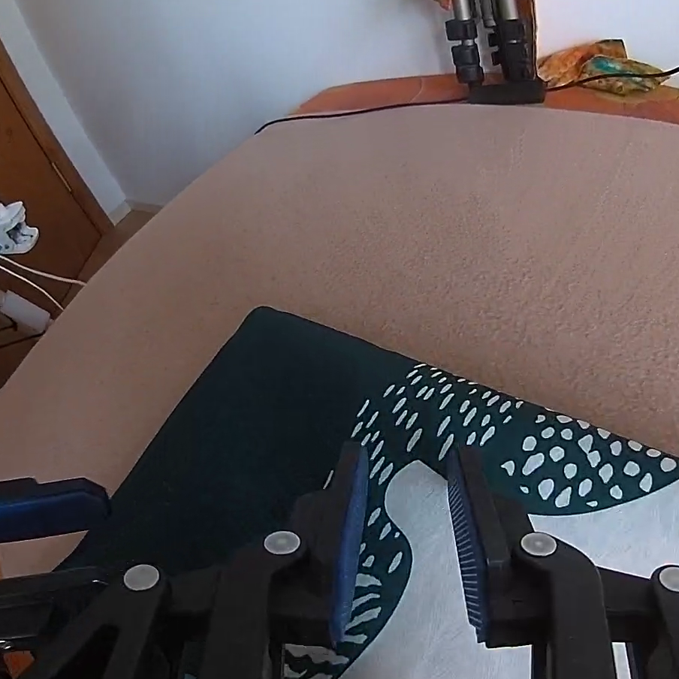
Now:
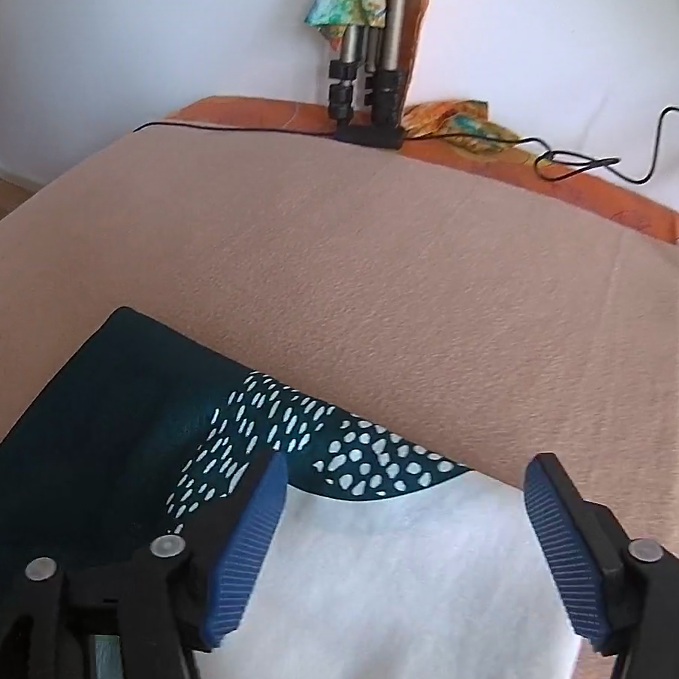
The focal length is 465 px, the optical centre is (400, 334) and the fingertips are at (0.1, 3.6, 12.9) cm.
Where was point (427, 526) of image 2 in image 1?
[651, 543]
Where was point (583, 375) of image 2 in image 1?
out of view
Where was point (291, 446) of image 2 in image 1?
[469, 440]
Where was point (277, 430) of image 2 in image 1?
[450, 422]
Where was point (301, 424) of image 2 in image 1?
[483, 417]
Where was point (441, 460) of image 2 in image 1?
[661, 456]
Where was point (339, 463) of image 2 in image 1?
[537, 465]
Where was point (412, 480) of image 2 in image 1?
[631, 484]
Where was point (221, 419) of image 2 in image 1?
[371, 411]
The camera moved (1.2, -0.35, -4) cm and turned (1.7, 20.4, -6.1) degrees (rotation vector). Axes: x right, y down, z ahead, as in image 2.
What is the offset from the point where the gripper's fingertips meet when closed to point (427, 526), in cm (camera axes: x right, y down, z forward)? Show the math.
Match in image 1: (651, 543)
Lens distortion: too large to triangulate
Depth by eye ≈ 18.1 cm
Right of the camera ≈ 1.1 cm
Down from the camera ≈ 8.0 cm
From the fingertips = (right, down, depth) − fingertips = (1.1, 8.0, 18.1) − (0.1, 3.6, 12.9) = (1.0, 4.4, 5.2) cm
Between the fingers? no
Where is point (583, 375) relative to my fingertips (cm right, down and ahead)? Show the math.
Match in image 1: out of view, so can't triangulate
Depth by eye ≈ 24.3 cm
Right of the camera ≈ 10.2 cm
Down from the camera ≈ 2.3 cm
From the fingertips = (right, down, depth) − fingertips = (10.2, 2.3, 24.3) − (0.1, 3.6, 12.9) = (10.1, -1.3, 11.4) cm
Between the fingers? no
